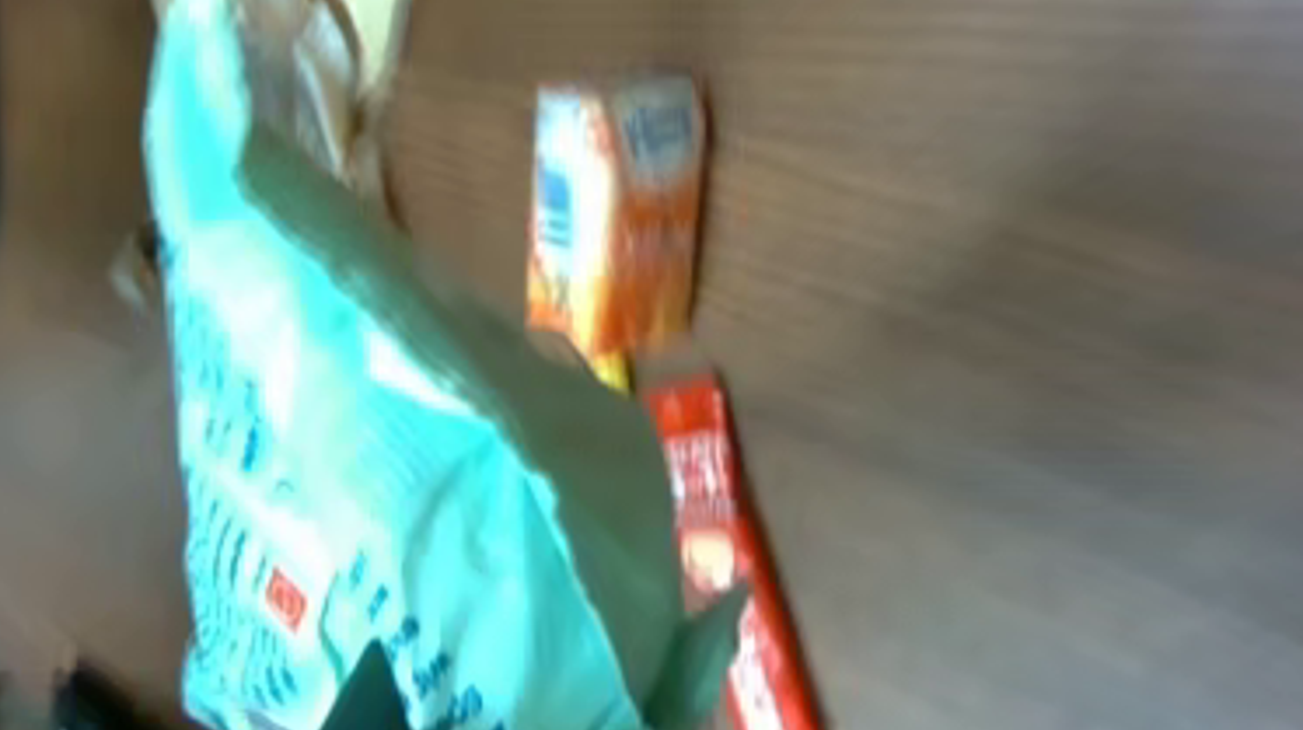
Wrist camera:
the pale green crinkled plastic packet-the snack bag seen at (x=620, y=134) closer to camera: the pale green crinkled plastic packet
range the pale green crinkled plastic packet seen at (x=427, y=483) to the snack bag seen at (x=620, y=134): 224 mm
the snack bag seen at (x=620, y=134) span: 74 mm
